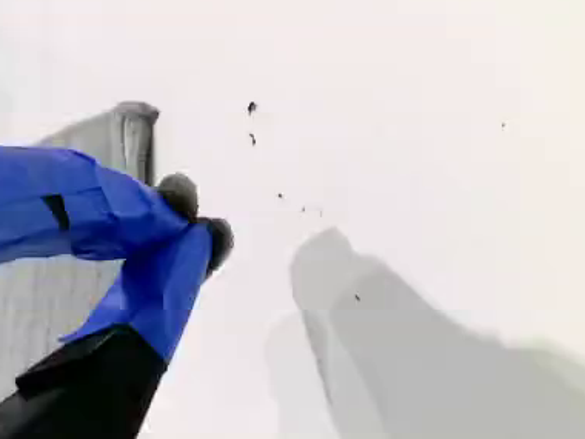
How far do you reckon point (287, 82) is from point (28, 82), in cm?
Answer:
24.8 centimeters
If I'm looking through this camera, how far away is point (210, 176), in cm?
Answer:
19.4 centimeters
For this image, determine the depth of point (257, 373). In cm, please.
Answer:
16.5 centimeters
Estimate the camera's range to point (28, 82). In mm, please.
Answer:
367 millimeters
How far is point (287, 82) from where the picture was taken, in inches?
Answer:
6.6 inches
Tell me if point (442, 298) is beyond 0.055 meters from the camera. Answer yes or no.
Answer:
Yes
